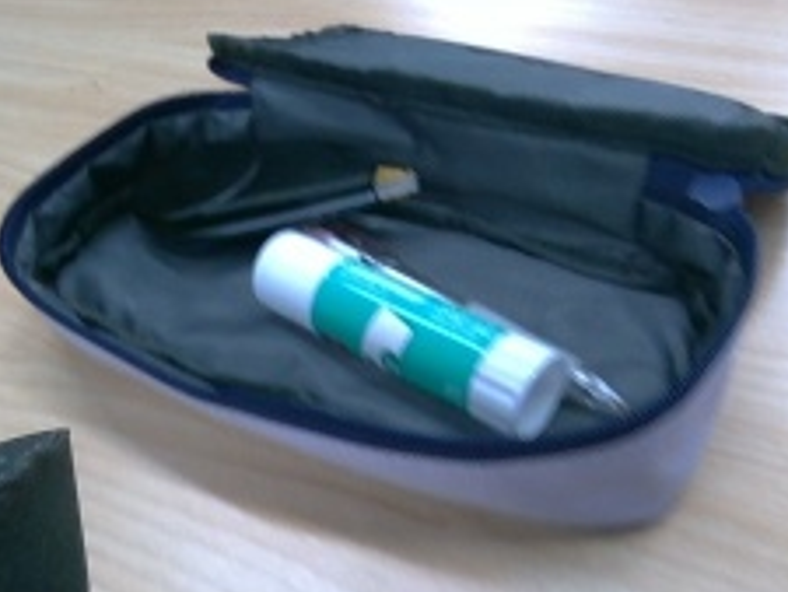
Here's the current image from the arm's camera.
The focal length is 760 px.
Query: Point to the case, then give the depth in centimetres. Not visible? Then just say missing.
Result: [527, 488], 17.7 centimetres
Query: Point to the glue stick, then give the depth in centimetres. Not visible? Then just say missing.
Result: [411, 334], 20.4 centimetres
